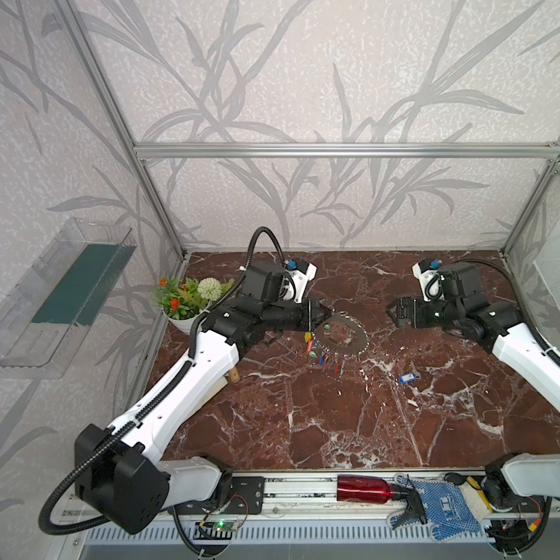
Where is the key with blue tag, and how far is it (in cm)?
(410, 377), 92.7 cm
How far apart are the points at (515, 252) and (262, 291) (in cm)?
104.6
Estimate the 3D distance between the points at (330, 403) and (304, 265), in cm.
40.3
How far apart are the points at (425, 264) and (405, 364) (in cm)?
35.8
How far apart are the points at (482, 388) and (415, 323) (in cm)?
37.0
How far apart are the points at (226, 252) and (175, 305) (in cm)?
38.0
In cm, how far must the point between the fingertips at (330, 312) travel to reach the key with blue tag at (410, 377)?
33.6
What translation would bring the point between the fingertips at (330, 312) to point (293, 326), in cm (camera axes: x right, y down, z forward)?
-7.2, 1.8, -8.9
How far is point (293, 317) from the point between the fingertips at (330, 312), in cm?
12.2
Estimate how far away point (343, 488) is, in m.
0.725
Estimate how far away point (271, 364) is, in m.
0.959
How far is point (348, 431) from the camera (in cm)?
84.2
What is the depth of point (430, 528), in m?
0.713
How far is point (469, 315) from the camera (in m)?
0.585
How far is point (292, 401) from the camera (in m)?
0.893
